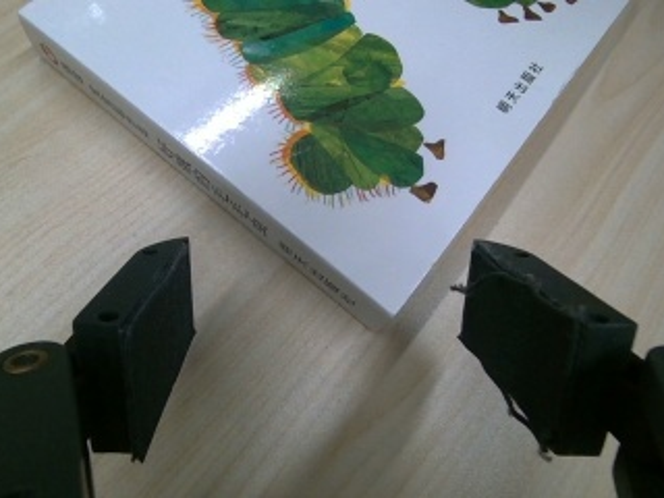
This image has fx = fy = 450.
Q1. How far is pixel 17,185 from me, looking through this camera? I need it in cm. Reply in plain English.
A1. The camera is separated from pixel 17,185 by 11.5 cm.

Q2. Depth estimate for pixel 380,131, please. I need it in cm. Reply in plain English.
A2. From the viewpoint of this photo, pixel 380,131 is 11.3 cm away.

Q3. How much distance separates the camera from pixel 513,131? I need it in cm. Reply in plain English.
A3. Pixel 513,131 is at a depth of 12.4 cm.

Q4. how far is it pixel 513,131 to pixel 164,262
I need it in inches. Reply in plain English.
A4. The direct distance between pixel 513,131 and pixel 164,262 works out to 3.8 in.

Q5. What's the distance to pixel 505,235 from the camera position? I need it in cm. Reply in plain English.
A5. Looking through the camera, pixel 505,235 is about 13.9 cm away.

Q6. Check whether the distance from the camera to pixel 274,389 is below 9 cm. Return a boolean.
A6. false

